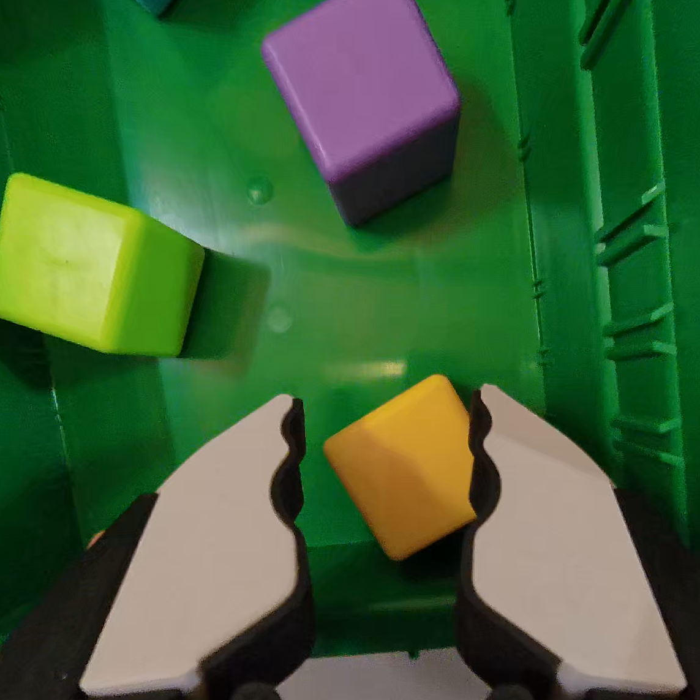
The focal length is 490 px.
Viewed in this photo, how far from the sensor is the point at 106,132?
7.95 inches

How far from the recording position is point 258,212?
0.191 m

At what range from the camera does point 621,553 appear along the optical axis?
7.1cm

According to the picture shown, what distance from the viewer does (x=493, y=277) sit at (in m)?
0.176

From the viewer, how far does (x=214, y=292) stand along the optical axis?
19.1 centimetres

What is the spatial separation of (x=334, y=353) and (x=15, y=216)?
9.9 cm

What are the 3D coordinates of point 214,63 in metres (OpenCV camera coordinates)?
(-0.045, -0.096, 0.197)

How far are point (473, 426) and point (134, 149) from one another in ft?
0.525

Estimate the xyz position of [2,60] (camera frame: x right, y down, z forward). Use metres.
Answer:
(-0.122, -0.099, 0.210)

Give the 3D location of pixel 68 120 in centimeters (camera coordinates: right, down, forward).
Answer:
(-9.9, -7.9, 20.4)

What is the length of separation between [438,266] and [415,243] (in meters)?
0.011

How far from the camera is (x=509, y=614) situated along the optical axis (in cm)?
6.2

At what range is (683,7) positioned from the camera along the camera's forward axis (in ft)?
0.300

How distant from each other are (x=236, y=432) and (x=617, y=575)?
0.261ft

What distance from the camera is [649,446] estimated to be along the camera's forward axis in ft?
0.342

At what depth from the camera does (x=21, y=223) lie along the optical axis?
6.14 inches

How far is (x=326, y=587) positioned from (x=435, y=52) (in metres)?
0.152
